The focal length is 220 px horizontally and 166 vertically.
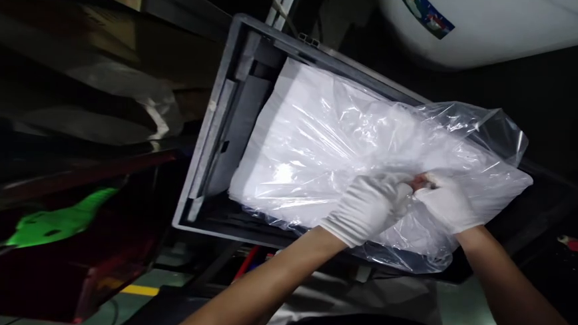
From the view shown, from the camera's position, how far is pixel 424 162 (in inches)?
12.59

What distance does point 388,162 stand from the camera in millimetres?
317

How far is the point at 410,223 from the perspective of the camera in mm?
305

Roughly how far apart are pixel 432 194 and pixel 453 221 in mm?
60

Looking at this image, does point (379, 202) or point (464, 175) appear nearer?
point (379, 202)

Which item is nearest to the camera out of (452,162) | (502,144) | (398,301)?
(502,144)

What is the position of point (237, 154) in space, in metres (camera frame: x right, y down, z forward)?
(-0.068, -0.012, 0.404)

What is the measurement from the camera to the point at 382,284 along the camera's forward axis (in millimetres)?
400

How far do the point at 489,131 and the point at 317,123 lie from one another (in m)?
0.24

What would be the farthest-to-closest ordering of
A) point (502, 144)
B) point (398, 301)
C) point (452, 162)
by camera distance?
point (398, 301), point (452, 162), point (502, 144)

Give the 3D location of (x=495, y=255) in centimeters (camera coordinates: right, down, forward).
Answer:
(23.3, 14.8, 17.6)

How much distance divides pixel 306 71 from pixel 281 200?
0.26 m

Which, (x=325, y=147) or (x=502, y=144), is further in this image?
(x=325, y=147)

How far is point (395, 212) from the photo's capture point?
25.9 cm

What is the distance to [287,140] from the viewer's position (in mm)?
369

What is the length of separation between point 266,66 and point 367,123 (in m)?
0.14

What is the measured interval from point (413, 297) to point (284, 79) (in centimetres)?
56.4

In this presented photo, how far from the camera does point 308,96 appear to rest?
1.101 feet

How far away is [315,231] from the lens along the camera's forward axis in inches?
11.27

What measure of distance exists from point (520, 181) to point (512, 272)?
227mm

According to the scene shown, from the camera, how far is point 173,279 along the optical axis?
192.8 cm

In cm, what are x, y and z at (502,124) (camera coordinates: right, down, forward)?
(25.6, -7.5, 20.6)

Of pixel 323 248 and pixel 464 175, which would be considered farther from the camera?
pixel 464 175
